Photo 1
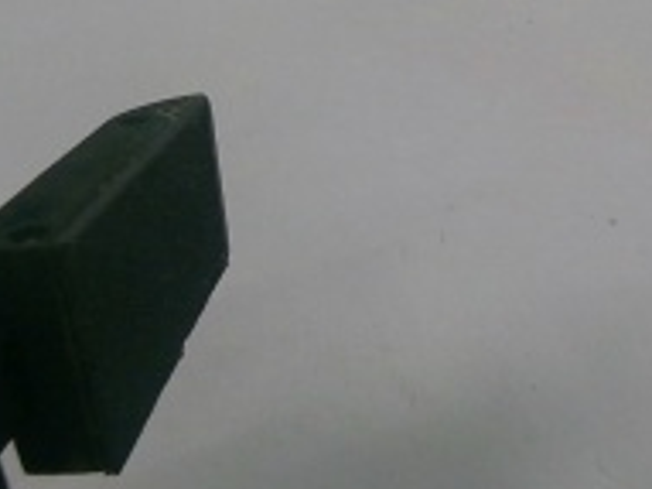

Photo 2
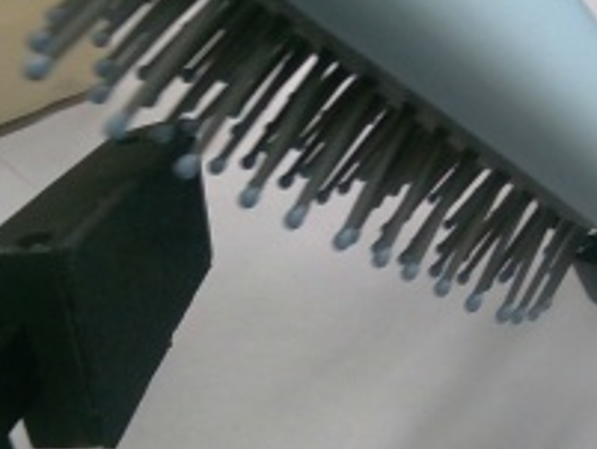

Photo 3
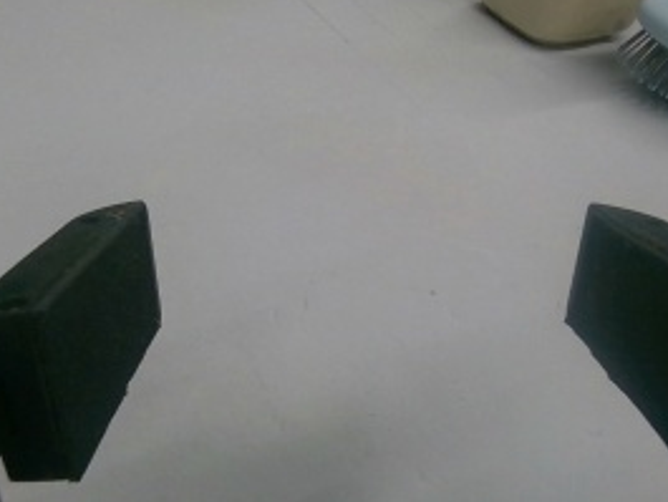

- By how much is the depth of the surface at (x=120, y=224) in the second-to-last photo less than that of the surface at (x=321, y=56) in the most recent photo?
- 204 mm
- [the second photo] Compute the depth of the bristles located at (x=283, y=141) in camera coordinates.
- 79 mm
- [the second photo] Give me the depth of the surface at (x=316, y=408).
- 185 mm
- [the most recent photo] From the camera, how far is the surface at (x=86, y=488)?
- 124 mm
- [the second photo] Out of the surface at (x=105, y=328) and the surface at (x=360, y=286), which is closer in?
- the surface at (x=105, y=328)
